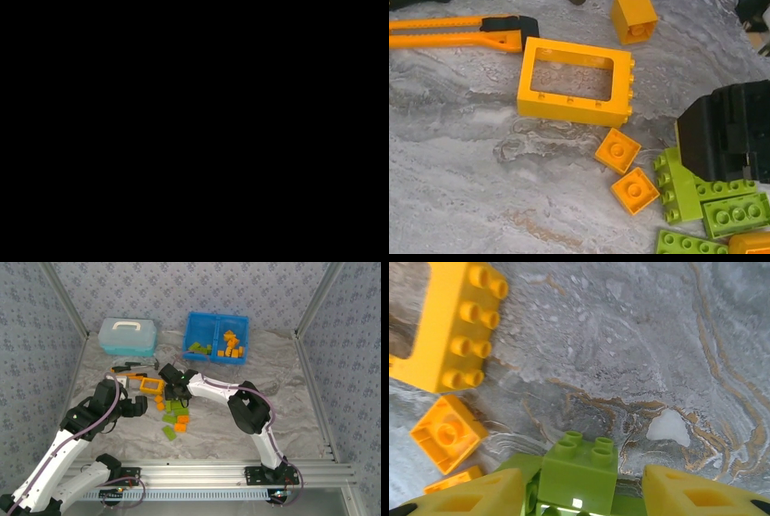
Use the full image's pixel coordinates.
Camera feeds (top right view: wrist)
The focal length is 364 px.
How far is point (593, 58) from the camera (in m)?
0.335
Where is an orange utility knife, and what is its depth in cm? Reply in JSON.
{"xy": [451, 31], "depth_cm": 34.5}
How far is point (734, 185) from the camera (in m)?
0.324
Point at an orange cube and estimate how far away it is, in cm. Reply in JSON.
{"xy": [634, 15], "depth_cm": 34.7}
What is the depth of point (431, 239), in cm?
29.9
